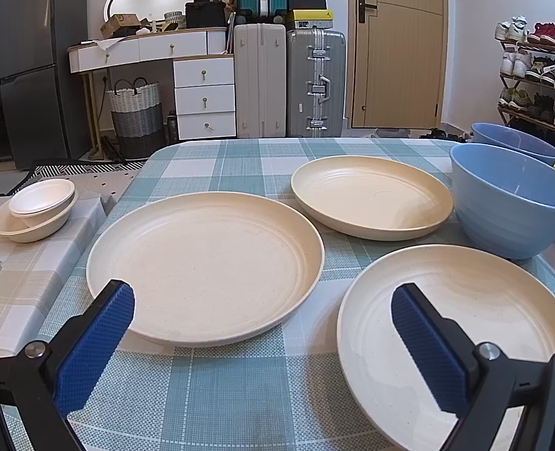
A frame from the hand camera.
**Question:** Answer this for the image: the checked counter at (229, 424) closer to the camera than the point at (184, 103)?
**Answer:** yes

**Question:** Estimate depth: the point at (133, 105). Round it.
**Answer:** 6 feet

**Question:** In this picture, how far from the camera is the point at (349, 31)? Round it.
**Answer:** 8 feet

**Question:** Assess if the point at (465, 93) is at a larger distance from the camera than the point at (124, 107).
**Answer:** yes

